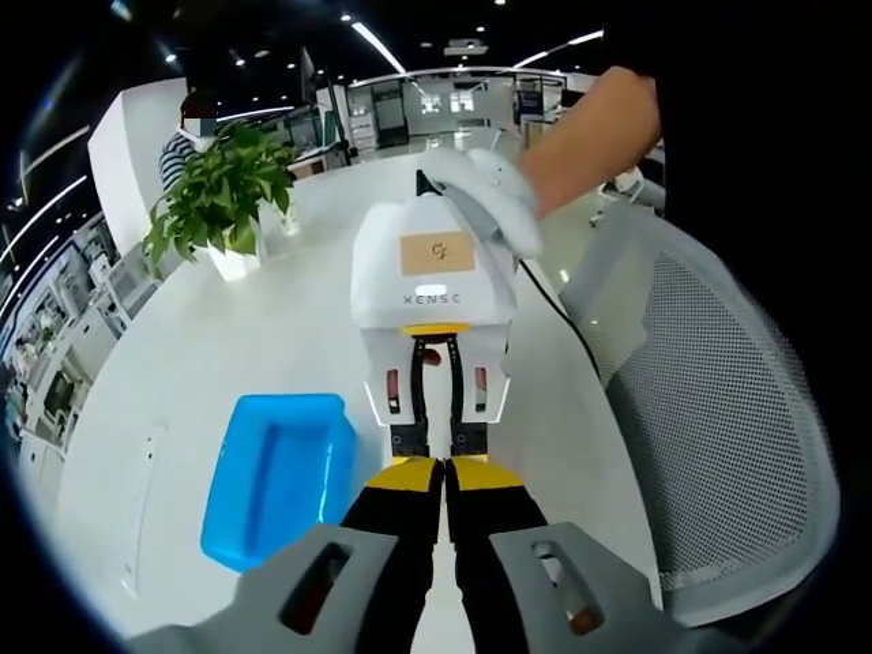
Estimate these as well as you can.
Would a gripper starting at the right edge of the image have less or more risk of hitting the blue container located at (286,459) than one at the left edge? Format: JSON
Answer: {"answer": "less"}
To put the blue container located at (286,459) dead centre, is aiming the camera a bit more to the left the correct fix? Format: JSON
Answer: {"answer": "yes"}
